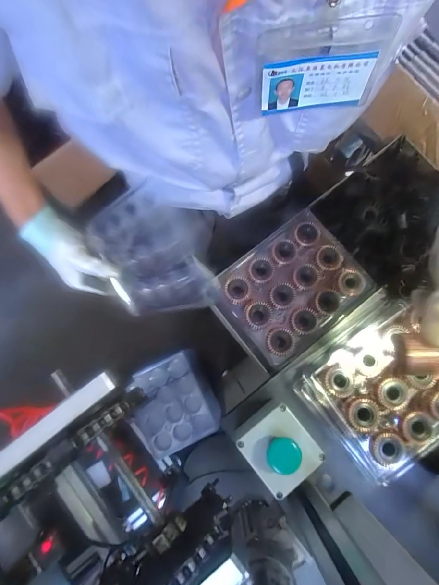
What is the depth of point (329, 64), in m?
0.264
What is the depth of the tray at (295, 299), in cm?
48.7
